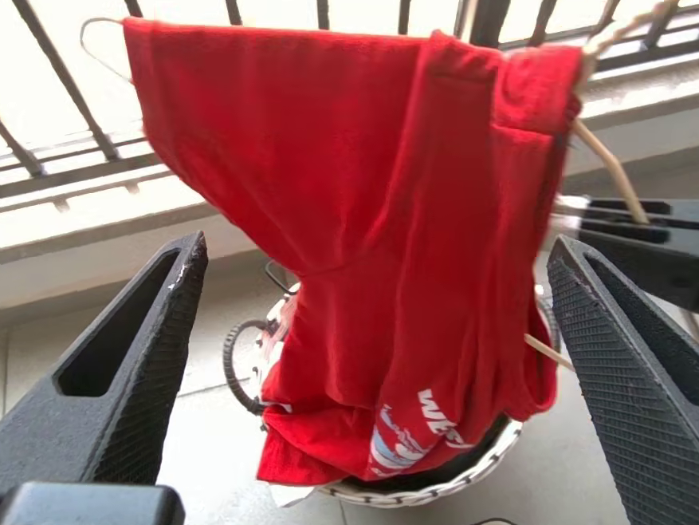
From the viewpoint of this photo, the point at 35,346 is 41.5 inches away.
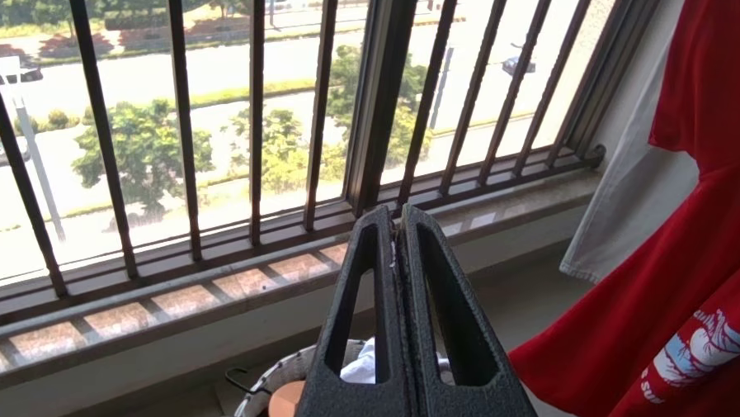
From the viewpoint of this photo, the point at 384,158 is 49.2 inches away.
